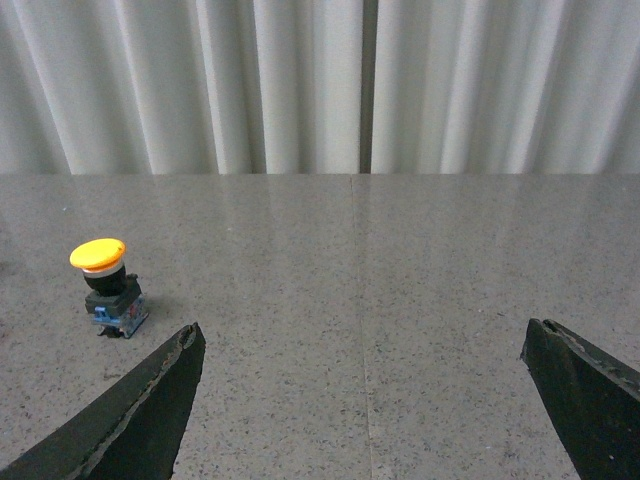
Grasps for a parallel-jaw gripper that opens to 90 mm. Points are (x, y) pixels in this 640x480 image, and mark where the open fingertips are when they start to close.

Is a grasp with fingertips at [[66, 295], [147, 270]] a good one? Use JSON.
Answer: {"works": true}

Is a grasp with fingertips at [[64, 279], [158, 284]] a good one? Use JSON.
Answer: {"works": true}

